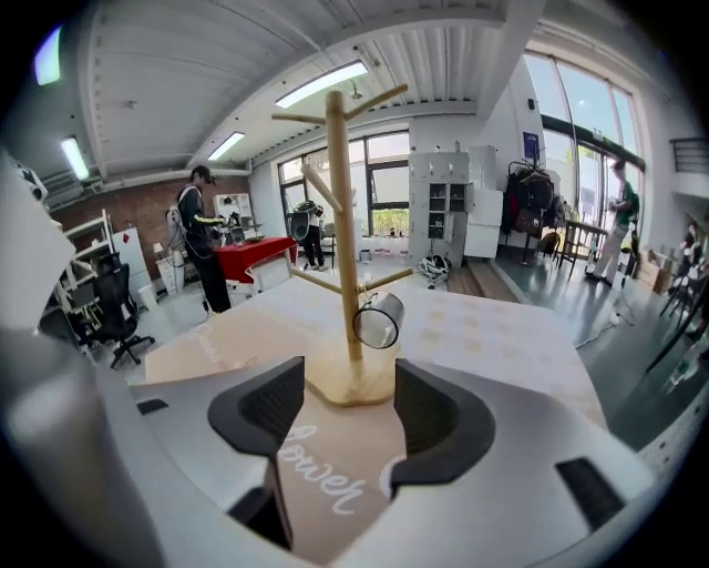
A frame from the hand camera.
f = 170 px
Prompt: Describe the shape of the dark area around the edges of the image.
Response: Rounded fisheye vignette

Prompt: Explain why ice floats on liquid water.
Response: Ice is less dense than liquid water because its molecules are spaced farther apart when frozen.

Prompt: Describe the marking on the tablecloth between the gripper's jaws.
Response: White cursive lettering is printed on the tan tablecloth.

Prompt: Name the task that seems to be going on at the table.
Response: Handling a cup on a rack

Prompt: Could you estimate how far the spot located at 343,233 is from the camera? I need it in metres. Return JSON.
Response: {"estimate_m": 0.17}

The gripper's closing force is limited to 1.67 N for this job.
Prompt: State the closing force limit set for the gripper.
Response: 1.67 N

